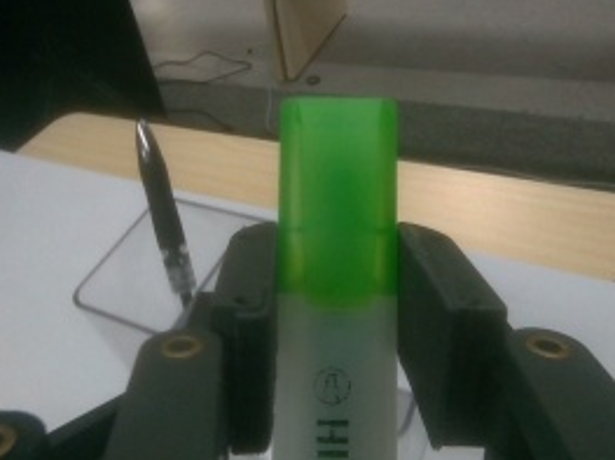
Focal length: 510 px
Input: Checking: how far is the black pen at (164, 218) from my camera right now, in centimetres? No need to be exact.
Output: about 21 centimetres
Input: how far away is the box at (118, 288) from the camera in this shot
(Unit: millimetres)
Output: about 201 millimetres
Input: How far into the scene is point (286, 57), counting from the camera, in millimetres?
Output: about 1735 millimetres
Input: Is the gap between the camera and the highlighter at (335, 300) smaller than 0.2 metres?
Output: yep
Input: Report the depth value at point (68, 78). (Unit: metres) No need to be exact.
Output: about 1.30 metres
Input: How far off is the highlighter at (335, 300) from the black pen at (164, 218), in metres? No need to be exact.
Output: about 0.15 metres
